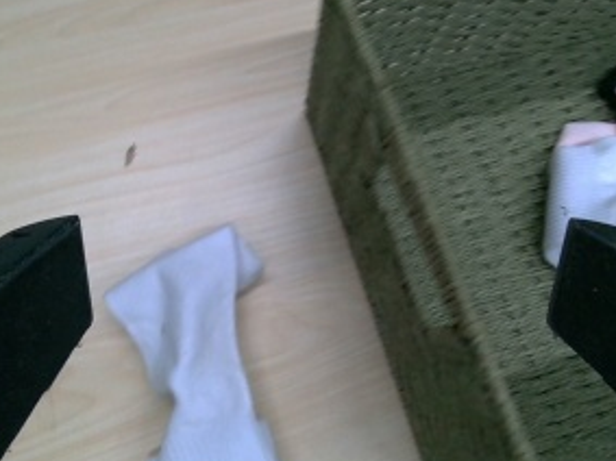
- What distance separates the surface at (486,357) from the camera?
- 176 millimeters
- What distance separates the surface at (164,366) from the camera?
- 250 millimeters
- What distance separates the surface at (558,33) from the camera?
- 345 millimeters
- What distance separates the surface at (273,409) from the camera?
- 274 millimeters
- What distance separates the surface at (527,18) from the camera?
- 315 millimeters
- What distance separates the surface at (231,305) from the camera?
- 262 millimeters
